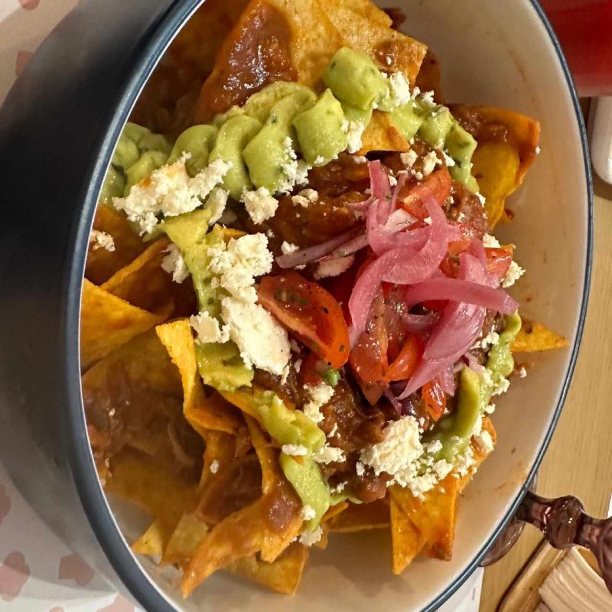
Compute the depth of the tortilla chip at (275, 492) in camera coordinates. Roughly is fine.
roughly 0.33 metres

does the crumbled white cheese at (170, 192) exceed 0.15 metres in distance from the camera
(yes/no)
yes

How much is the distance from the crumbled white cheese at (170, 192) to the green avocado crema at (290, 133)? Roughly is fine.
roughly 0.04 metres

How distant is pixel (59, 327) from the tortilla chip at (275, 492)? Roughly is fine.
roughly 0.11 metres

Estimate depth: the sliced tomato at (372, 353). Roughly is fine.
roughly 0.34 metres

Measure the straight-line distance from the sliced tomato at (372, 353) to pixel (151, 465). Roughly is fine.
roughly 0.08 metres

